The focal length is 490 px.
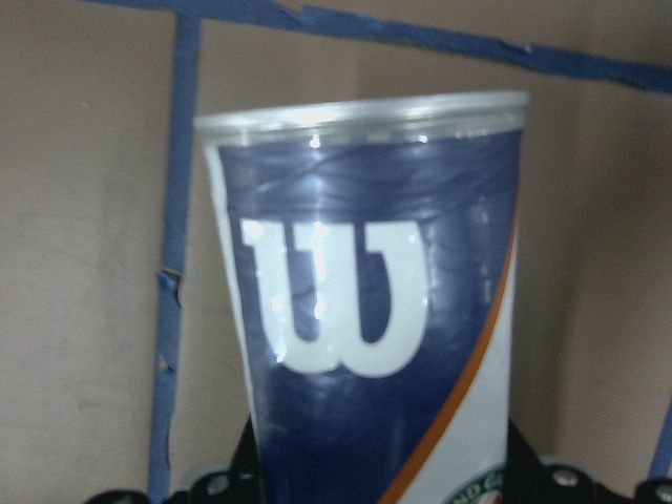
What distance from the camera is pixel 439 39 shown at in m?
0.187

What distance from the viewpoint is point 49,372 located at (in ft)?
0.690

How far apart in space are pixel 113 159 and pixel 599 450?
0.831 feet

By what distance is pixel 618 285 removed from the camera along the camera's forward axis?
213 millimetres

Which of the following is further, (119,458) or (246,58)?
(119,458)

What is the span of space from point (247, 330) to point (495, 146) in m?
0.063

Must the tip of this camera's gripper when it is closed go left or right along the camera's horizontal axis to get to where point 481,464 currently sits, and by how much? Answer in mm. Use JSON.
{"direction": "right", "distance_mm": 20}

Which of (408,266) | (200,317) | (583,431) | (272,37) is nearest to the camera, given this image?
(408,266)

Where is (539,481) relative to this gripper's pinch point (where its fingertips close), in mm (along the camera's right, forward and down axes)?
(34, -49, -7)

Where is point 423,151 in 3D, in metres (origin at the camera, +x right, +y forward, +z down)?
(0.014, 0.086, -0.017)

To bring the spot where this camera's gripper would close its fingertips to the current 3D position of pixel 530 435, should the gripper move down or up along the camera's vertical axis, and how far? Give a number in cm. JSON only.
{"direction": "down", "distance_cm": 2.7}

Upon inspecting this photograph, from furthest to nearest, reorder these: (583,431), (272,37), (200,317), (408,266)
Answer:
(583,431) > (200,317) > (272,37) > (408,266)

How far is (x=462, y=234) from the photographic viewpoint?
0.093 metres

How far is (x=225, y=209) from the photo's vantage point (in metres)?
0.100

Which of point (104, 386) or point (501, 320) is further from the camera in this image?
point (104, 386)

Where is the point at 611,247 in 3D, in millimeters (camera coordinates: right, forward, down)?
(116, 209, -1)

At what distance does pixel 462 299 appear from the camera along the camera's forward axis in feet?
0.315

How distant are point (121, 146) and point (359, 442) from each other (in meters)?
0.151

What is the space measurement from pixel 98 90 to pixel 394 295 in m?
0.156

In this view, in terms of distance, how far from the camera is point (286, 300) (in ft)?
0.316

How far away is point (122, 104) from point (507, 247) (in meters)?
0.156

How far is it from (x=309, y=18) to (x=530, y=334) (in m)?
0.161

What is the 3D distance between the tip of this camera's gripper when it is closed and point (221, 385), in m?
0.085

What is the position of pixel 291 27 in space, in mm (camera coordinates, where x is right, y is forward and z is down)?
(-19, 184, -84)

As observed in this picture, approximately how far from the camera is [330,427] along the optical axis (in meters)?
0.101

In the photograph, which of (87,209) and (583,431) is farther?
(583,431)

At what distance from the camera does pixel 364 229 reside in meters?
0.090
